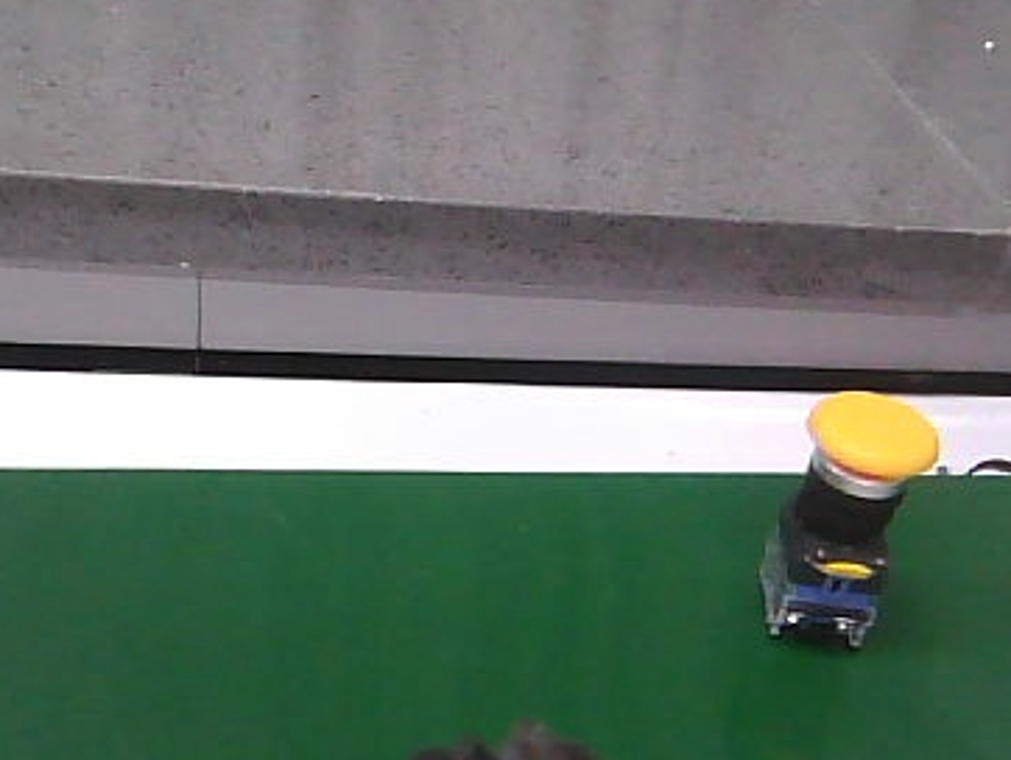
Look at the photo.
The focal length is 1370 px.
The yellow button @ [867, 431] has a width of 0.04 meters.
